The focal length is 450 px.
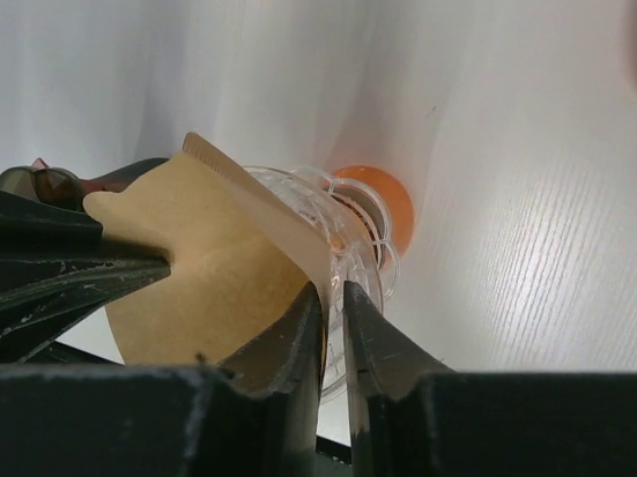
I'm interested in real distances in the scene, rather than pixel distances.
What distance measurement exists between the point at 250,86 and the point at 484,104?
0.631 feet

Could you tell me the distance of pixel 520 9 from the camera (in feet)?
1.03

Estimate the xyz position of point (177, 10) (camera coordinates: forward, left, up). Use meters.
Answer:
(0.391, 0.122, 0.197)

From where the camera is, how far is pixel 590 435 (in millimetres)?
31

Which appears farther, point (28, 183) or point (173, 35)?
point (173, 35)

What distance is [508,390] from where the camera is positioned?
33 millimetres

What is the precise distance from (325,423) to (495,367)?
6.63 inches

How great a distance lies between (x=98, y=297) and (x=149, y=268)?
0.02m

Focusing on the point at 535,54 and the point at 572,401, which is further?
the point at 535,54

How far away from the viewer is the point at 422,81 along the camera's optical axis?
343mm

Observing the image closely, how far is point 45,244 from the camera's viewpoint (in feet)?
0.53

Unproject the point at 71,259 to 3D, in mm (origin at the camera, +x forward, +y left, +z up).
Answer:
(158, 85, -7)

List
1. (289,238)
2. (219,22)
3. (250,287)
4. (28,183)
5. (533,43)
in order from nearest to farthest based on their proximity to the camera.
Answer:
(289,238) < (250,287) < (28,183) < (533,43) < (219,22)

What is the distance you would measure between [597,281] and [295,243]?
29.3 cm

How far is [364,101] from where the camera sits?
0.36 metres

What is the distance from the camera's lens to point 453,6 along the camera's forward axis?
32.6cm

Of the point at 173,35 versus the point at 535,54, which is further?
the point at 173,35

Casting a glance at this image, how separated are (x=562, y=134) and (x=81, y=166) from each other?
43.4 cm

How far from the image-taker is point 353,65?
0.36 meters

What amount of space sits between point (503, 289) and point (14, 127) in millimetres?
497

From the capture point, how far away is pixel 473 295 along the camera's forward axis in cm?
36.4

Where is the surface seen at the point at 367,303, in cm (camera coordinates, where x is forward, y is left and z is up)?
(11.7, -1.3, -1.7)

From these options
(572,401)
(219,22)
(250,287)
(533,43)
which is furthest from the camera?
(219,22)
